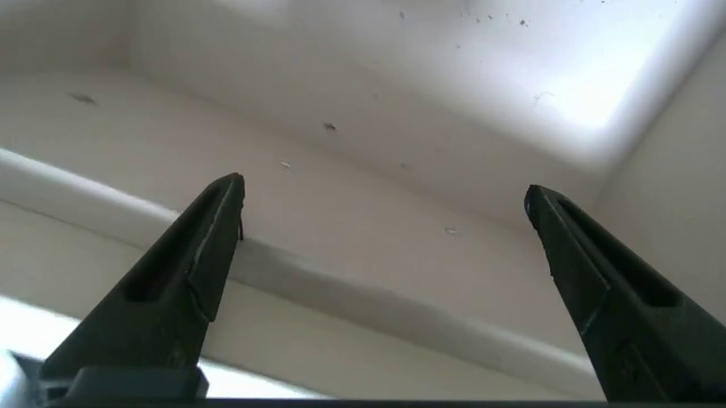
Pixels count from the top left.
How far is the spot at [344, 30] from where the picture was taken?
217 mm

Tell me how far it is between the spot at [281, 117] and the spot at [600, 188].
218 mm

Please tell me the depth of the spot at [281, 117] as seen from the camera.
234 mm

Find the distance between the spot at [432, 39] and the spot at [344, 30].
53 mm

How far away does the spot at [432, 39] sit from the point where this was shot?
220 mm

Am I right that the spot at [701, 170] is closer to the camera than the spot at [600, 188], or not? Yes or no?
yes

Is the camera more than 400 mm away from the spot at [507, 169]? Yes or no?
no

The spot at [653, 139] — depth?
224 mm

